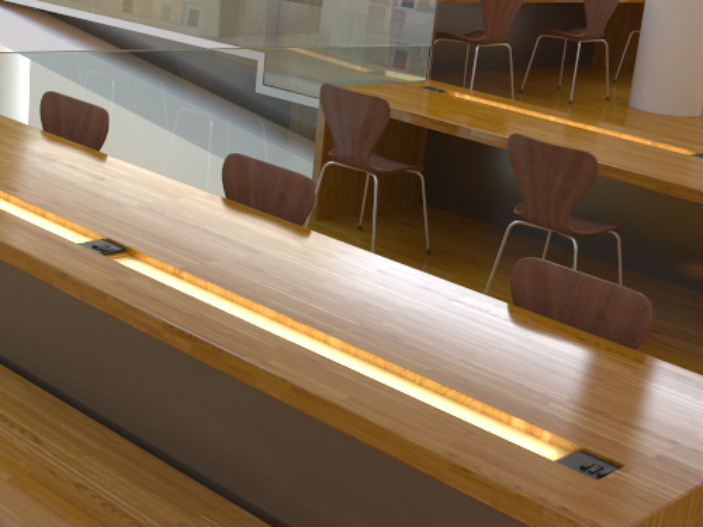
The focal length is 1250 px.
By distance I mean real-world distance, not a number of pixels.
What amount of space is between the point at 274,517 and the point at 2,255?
101 centimetres

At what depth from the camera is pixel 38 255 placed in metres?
2.94

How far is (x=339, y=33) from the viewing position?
6.38 metres

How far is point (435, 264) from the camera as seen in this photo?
5215 millimetres

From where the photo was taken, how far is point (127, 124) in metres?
5.00

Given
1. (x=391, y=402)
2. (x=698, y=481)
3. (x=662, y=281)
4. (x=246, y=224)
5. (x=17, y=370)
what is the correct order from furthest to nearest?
(x=662, y=281) > (x=246, y=224) > (x=17, y=370) > (x=391, y=402) > (x=698, y=481)

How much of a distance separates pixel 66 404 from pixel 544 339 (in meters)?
1.11

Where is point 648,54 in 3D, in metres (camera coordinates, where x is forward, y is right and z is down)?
(7.20, 1.73, -1.22)

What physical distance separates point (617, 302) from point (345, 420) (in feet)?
2.83

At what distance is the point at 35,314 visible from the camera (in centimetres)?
298

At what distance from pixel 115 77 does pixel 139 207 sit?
1641mm

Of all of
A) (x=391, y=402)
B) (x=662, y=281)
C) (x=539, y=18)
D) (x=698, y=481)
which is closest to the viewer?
(x=698, y=481)

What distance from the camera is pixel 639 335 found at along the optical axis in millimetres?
2810

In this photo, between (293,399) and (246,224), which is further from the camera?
(246,224)

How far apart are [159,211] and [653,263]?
8.75 ft

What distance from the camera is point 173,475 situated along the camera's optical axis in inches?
104

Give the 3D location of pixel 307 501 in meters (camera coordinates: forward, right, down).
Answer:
(2.41, -0.08, 0.46)

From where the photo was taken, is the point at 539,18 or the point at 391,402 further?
the point at 539,18

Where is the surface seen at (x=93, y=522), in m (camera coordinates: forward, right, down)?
(2.42, -0.50, 0.50)

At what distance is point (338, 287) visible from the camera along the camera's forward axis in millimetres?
2929

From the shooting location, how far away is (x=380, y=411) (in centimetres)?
228

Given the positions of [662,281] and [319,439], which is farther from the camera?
[662,281]

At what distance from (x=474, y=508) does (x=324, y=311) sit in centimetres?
76
